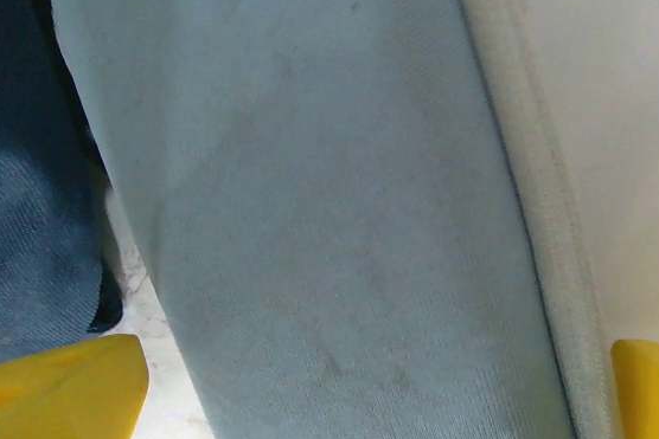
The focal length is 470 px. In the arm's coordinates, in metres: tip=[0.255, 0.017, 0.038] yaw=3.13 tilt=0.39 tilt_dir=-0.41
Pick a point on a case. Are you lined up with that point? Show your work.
Case: at (338, 191)
Going straight down, the gripper lands at: (376, 362)
Offset right in the image ~ -0.007 m
Offset up in the image ~ 0.035 m
Image right, in the arm's axes = (cos(yaw), sin(yaw)) = (cos(3.13), sin(3.13)) = (-1.000, 0.012)
Image up, in the arm's axes = (-sin(yaw), cos(yaw)) = (-0.012, -1.000)
Move = offset right * image right + offset up * image up = -0.007 * (-1.000, 0.012) + 0.035 * (-0.012, -1.000) = (0.007, -0.035) m
Target = tip + move = (0.255, 0.017) + (0.007, -0.035) = (0.262, -0.018) m
Distance to move = sqrt(0.007**2 + (-0.035)**2) = 0.036 m
Lined up (within 0.02 m)? 0.036 >= 0.02, so no
